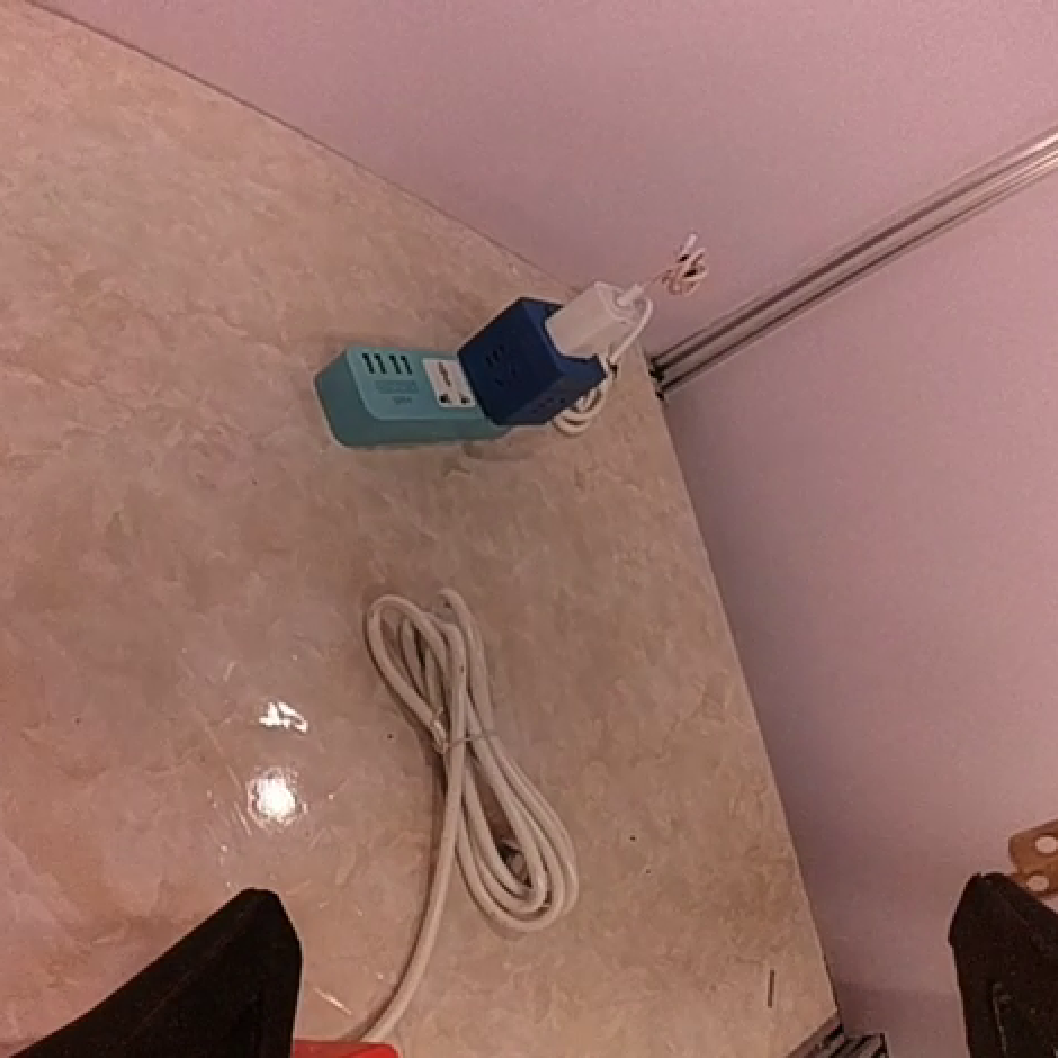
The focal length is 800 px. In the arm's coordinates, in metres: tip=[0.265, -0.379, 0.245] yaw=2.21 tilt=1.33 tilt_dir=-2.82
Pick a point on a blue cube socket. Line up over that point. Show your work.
Blue cube socket: pixel (525, 363)
Going straight down, the gripper lands at: (87, 974)
Error right in the picture ~ 0.111 m
Error up in the picture ~ 0.370 m
Picture right, in the arm's axes = (cos(yaw), sin(yaw)) = (cos(2.21), sin(2.21)) = (-0.597, 0.803)
Picture up, in the arm's axes = (-sin(yaw), cos(yaw)) = (-0.803, -0.597)
Move = error right * picture right + error up * picture up = 0.111 * (-0.597, 0.803) + 0.370 * (-0.803, -0.597) = (-0.363, -0.132) m
Goal = tip + move = (0.265, -0.379) + (-0.363, -0.132) = (-0.098, -0.511) m
Distance to move = sqrt((-0.363)**2 + (-0.132)**2) = 0.386 m
Already lined up (within 0.02 m)? 0.386 >= 0.02, so no
